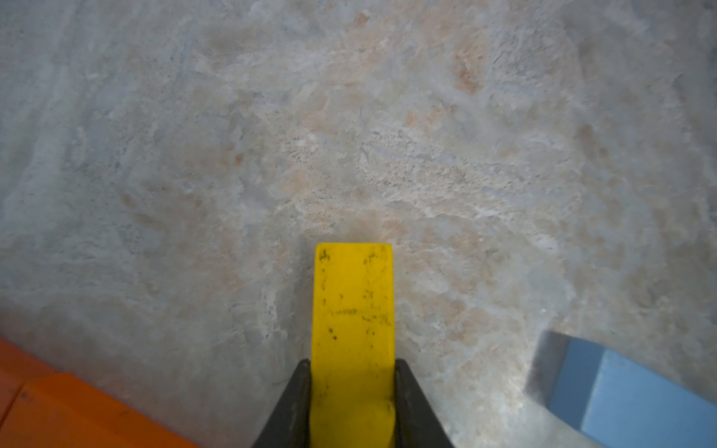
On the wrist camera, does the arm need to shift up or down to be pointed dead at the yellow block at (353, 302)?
up
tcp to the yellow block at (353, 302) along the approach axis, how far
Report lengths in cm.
around 0.7 centimetres
